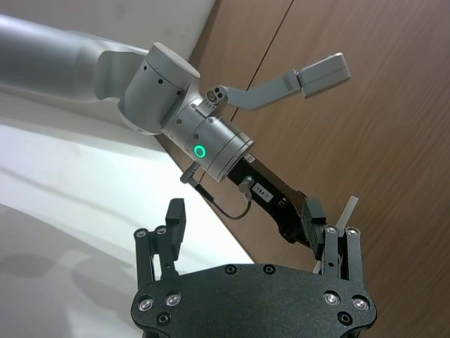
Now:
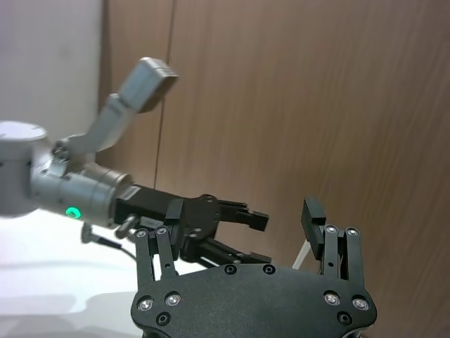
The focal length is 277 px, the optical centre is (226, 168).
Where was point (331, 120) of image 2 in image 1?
[407, 173]
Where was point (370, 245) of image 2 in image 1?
[406, 312]
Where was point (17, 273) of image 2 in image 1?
[74, 205]
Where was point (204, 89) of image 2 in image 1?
[285, 104]
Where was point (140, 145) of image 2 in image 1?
hidden
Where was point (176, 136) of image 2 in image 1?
hidden
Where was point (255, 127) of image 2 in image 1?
[324, 154]
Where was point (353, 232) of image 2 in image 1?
on the gripper
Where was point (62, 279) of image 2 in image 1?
[107, 225]
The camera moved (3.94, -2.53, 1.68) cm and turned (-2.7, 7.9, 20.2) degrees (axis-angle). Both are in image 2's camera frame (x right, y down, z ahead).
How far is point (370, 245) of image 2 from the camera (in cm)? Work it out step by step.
Match in image 1: (406, 312)
Lens distortion: small
Corrected for the turn = (406, 312) rotated by (2.7, -7.9, -20.2) degrees = (386, 228)
Parallax in y = 228 - 245 = -17 px
Pixels from centre = 228 - 168 = 60 px
Depth = (focal length × move down - pixels from centre × move ahead) / parallax = (277 × (-2.53) - 60 × 1.68) / (-17) = (-700.81 - 100.8) / (-17) = -801.61 / (-17) = 47.2 cm
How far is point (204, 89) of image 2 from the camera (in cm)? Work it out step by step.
Match in image 1: (285, 104)
Lens distortion: small
Corrected for the turn = (285, 104) rotated by (2.7, -7.9, -20.2) degrees = (219, 81)
Parallax in x = 219 - 204 = 15 px
Pixels from centre = 219 - 226 = -7 px
Depth = (focal length × move right - pixels from centre × move ahead) / parallax = (277 × 3.94 - (-7) × 1.68) / 15 = (1091.38 - (-11.76)) / 15 = 1103.14 / 15 = 73.5 cm
